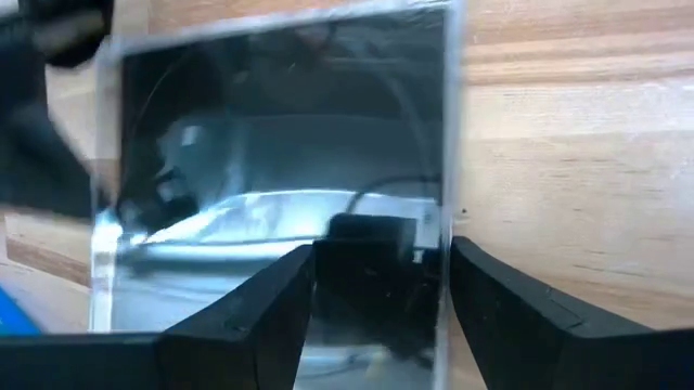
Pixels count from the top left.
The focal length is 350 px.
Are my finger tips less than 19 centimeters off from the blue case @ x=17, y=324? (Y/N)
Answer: N.
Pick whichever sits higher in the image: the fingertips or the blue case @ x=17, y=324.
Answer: The fingertips.
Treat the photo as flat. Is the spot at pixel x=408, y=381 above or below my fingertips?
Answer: Below.
